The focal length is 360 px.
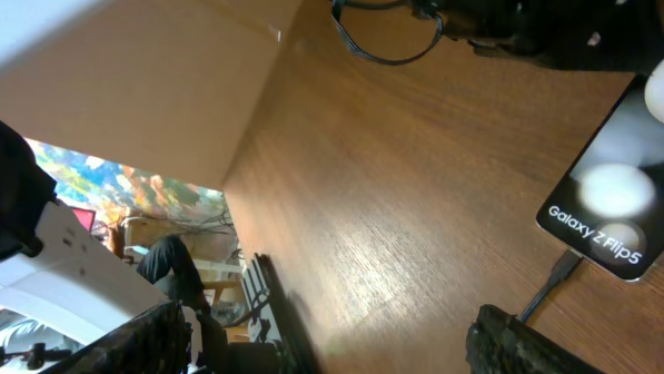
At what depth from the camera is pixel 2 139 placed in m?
0.224

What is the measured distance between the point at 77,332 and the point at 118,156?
60.1cm

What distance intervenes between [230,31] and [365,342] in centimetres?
65.4

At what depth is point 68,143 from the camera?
72.7cm

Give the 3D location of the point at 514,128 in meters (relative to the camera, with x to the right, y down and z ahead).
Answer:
(0.151, -0.048, 0.298)

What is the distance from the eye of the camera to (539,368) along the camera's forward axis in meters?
0.065

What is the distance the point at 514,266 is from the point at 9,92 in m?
0.850

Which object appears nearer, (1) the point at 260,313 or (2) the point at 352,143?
(2) the point at 352,143

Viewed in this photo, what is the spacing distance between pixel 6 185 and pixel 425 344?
0.323 m

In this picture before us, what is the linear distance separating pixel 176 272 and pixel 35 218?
1.499m

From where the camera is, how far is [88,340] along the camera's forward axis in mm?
278

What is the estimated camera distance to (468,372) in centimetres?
27.6

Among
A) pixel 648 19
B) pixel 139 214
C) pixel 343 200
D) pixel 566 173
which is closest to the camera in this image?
pixel 648 19

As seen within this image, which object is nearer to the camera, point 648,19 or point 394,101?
point 648,19

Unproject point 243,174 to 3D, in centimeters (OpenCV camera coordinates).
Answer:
(-19.6, -2.8, 79.8)

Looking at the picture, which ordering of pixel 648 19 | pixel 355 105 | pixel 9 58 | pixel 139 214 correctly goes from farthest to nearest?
pixel 139 214
pixel 355 105
pixel 648 19
pixel 9 58

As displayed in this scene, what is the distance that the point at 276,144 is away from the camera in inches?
27.15

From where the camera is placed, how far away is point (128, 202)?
233.3 cm

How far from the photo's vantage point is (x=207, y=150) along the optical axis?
84.3 cm

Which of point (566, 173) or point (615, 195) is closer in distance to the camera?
point (615, 195)

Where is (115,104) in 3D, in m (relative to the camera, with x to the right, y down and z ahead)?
(-0.438, -0.168, 0.725)

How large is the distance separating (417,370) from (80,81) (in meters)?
0.758

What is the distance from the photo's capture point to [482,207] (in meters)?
0.303
